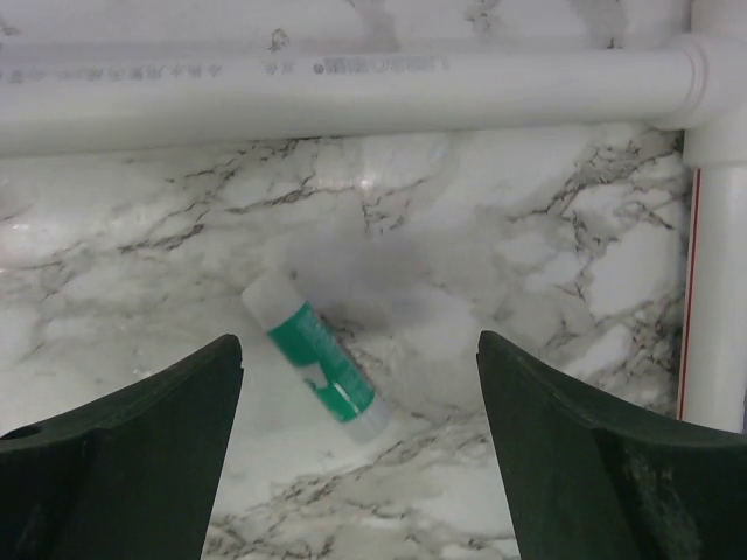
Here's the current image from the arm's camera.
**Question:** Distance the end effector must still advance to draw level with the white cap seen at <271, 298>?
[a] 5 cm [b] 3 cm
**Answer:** b

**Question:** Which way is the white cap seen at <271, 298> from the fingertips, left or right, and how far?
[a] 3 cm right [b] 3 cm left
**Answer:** b

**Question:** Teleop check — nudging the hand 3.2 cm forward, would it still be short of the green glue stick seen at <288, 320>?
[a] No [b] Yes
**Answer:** a

